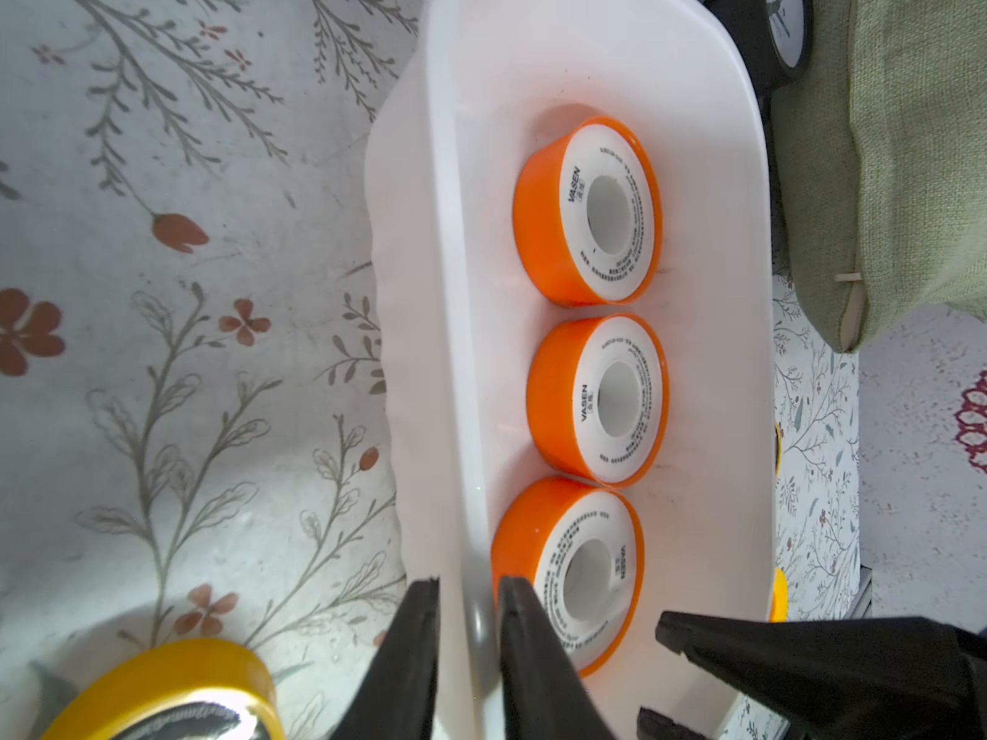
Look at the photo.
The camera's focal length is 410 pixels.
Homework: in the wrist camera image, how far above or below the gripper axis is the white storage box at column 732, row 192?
71 mm up.

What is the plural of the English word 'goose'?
The plural of 'goose' is 'geese'.

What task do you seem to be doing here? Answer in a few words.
Sorting tape rolls with a bin

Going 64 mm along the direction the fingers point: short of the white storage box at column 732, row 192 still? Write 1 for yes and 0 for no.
1

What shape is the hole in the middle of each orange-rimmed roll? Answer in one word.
Round

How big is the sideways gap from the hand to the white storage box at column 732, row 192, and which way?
104 mm to the right.

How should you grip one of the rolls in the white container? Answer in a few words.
Gently, by its outer sides

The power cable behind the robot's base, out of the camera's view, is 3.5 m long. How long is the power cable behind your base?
The power cable is 3.5 m long.

